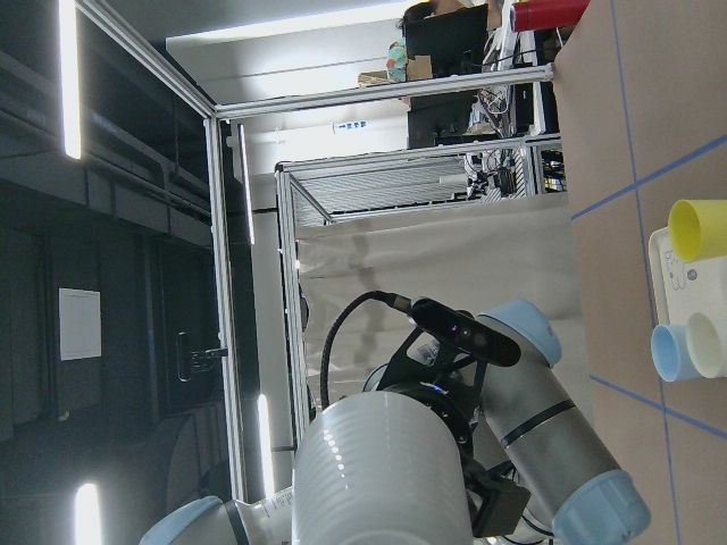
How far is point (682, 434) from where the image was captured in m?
0.86

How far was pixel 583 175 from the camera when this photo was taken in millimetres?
1210

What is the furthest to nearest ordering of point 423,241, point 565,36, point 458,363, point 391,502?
point 423,241
point 565,36
point 458,363
point 391,502

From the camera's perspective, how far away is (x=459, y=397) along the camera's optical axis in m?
0.40

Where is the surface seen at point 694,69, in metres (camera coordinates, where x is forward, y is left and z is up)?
(0.719, -0.453, 0.277)

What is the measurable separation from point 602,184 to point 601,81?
0.676 feet

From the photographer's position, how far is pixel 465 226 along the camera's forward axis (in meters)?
1.93

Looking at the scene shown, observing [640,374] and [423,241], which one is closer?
[640,374]

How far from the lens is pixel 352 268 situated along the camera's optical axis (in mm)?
1971

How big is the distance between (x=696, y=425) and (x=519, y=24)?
0.93m

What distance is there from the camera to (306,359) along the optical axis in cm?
197.0

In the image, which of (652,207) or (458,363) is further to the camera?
(652,207)

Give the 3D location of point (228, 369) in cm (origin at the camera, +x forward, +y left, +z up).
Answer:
(138.2, 35.8, -26.0)

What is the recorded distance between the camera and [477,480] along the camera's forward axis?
352mm

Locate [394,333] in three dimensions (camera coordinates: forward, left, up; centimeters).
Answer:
(197.2, -11.2, -23.4)

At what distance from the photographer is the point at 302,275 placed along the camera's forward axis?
199.8cm

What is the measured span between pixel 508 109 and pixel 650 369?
1449 mm

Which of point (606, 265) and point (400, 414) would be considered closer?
point (400, 414)

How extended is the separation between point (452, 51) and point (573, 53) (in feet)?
3.38

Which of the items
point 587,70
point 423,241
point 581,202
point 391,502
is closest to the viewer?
point 391,502

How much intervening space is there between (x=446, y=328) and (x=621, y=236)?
77.9cm

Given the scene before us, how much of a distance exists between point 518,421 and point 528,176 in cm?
163.2

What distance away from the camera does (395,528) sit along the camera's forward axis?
0.777ft
